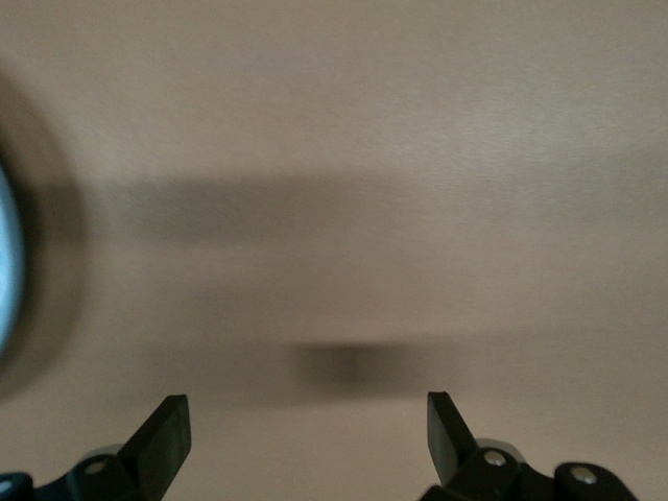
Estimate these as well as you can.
[request] The blue plate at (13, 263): nearer than 200 millimeters to the end effector's fingertips? (Y/N)
[reply] Y
